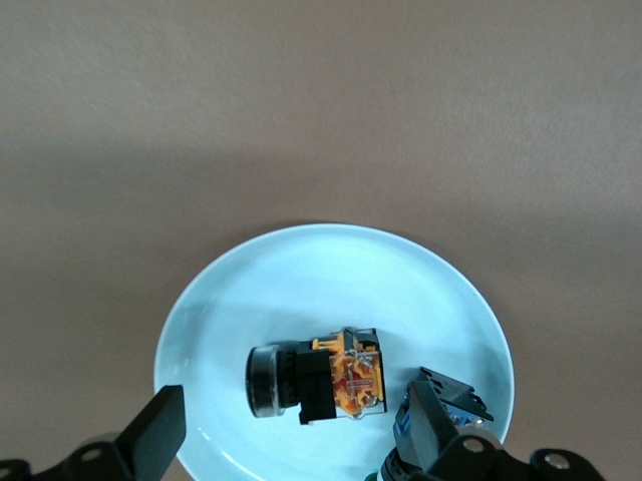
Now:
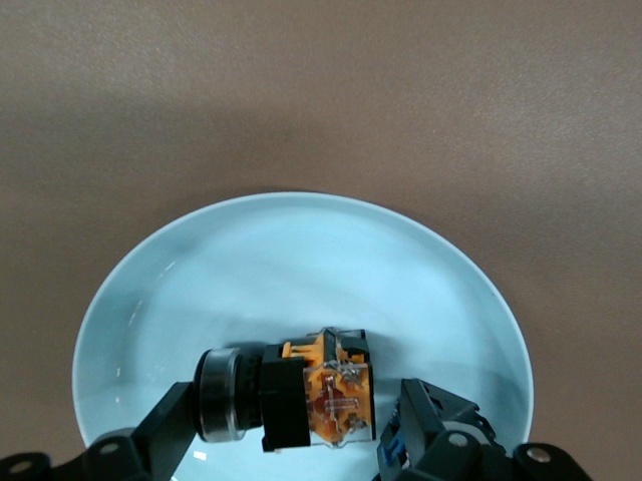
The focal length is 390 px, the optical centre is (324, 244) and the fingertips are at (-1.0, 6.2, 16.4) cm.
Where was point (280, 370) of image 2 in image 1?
[311, 359]
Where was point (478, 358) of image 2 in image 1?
[469, 348]
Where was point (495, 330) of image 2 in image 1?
[481, 326]
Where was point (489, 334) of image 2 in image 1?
[476, 329]
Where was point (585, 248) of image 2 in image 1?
[548, 256]
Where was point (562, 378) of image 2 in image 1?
[539, 363]
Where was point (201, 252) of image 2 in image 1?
[248, 272]
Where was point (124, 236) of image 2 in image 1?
[190, 262]
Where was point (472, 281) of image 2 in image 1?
[462, 288]
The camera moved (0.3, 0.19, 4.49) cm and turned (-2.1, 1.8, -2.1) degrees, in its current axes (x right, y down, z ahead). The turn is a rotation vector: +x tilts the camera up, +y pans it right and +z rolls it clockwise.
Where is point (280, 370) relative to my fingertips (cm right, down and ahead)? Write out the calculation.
In image 1: (311, 359)
Lens distortion: small
Corrected for the turn = (311, 359) rotated by (2.1, -1.8, 2.1) degrees = (295, 343)
Disparity in y = 343 - 370 = -27 px
Pixels from centre = 343 - 244 = 99 px
Depth = (focal length * move down - pixels from centre * move ahead) / disparity = (390 * 0.19 - 99 * 4.49) / (-27) = (74.1 - 444.51) / (-27) = -370.41 / (-27) = 13.7 cm
Right of the camera = (x - centre x) * depth / focal length = (280 - 324) * 13.7 / 390 = -1.5 cm
Down from the camera = (y - centre y) * depth / focal length = (370 - 244) * 13.7 / 390 = 4.4 cm
From the fingertips = (right, down, depth) - fingertips = (-1.5, 4.4, 13.7) - (-1.0, 6.2, 16.4) = (-0.5, -1.8, -2.7) cm
Between the fingers? no
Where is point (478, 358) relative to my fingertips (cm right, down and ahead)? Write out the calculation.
In image 1: (469, 348)
Lens distortion: small
Corrected for the turn = (469, 348) rotated by (2.1, -1.8, 2.1) degrees = (450, 337)
Disparity in x = 450 - 478 = -28 px
Pixels from centre = 450 - 324 = 126 px
Depth = (focal length * move right - pixels from centre * move ahead) / disparity = (390 * 0.3 - 126 * 4.49) / (-28) = (117 - 565.74) / (-28) = -448.74 / (-28) = 16.0 cm
Right of the camera = (x - centre x) * depth / focal length = (478 - 324) * 16.0 / 390 = 6.3 cm
Down from the camera = (y - centre y) * depth / focal length = (358 - 244) * 16.0 / 390 = 4.7 cm
From the fingertips = (right, down, depth) - fingertips = (6.3, 4.7, 16.0) - (-1.0, 6.2, 16.4) = (7.3, -1.5, -0.4) cm
Between the fingers? no
